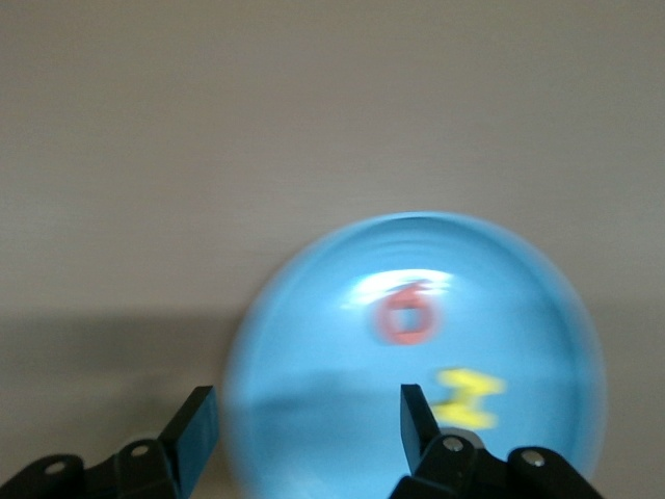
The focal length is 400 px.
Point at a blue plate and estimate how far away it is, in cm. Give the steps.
Position in the image: (440, 301)
Opposite edges: (227, 376), (594, 331)
Apparent span = √((594 - 227)² + (376 - 331)²) = 370 px
Physical span ≈ 22.3 cm
Distance from the camera = focal length · physical span / apparent span = 400 · 22.3 / 370 = 24.1 cm
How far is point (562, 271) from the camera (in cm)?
25.0
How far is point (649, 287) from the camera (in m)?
0.259
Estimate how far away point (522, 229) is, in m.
0.248
